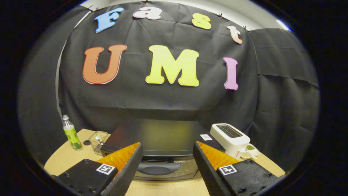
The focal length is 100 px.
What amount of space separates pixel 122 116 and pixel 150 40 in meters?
0.585

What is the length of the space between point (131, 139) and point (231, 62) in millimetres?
888

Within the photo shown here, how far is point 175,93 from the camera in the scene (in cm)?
62.4

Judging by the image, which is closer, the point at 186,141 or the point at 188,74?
the point at 186,141

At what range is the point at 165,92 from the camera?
0.611 meters

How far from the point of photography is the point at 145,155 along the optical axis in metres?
0.185

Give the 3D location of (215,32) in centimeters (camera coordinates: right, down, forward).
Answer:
(37.3, -66.3, 65.6)

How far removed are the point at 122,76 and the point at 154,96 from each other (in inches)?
9.54

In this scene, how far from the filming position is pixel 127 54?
535 mm

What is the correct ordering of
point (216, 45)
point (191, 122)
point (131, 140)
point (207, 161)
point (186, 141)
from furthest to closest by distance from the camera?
point (216, 45) → point (191, 122) → point (186, 141) → point (131, 140) → point (207, 161)

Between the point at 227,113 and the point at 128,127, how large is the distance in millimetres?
725

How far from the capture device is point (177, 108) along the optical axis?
0.630 m

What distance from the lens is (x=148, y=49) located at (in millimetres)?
566

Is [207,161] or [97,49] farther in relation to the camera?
[97,49]

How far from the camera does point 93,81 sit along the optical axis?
49.3 centimetres

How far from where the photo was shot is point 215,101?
690 mm

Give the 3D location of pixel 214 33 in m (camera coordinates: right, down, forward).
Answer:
(0.354, -0.637, 0.655)

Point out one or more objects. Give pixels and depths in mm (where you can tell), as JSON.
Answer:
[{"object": "pale wooden counter", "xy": [167, 192]}, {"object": "black toaster oven", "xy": [159, 139], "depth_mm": 262}, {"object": "dark curved door handle", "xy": [155, 169]}, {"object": "green label", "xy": [71, 133]}, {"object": "white slot toaster", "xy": [230, 139], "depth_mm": 314}, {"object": "small wire basket", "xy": [99, 141]}]
